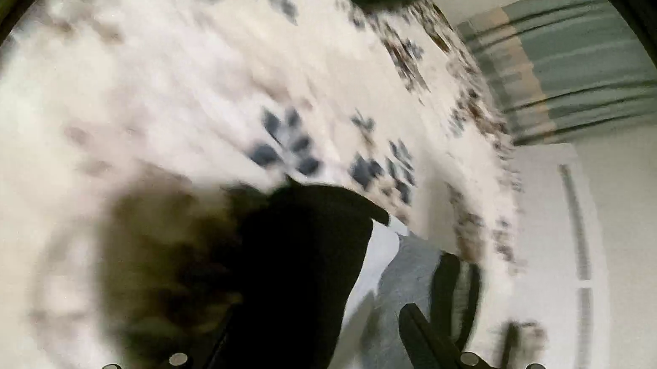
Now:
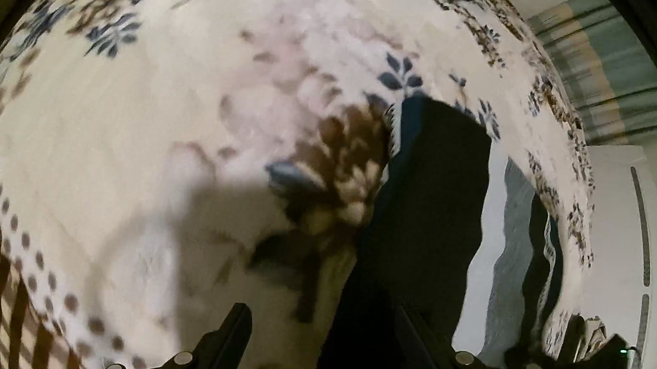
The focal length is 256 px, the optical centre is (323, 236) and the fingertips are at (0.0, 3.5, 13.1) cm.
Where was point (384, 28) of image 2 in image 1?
[266, 72]
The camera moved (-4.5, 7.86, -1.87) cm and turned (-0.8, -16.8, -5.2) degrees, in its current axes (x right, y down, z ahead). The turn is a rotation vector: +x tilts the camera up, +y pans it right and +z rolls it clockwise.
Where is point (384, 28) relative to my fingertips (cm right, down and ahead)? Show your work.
Same point in image 1: (266, 72)
Lens distortion: too large to triangulate
Depth by eye ~ 19.8 cm
Right of the camera ~ 6.4 cm
Down from the camera ~ -21.8 cm
Offset = (right, down, depth) - fingertips = (6.4, -21.8, 19.8) - (0.0, 3.5, 13.1) = (6.4, -25.3, 6.7) cm
Would the fingertips close on that exact spot? no
